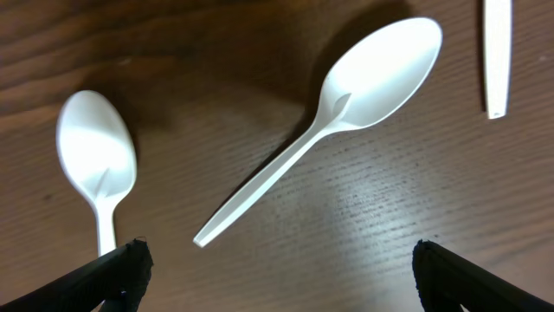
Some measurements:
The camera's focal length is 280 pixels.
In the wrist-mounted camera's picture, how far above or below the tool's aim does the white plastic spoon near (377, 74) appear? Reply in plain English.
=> Approximately 0.049 metres up.
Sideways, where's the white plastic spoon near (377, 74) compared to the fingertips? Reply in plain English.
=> It comes to 0.048 metres right.
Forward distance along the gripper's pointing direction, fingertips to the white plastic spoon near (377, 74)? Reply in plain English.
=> About 0.066 metres, forward only.
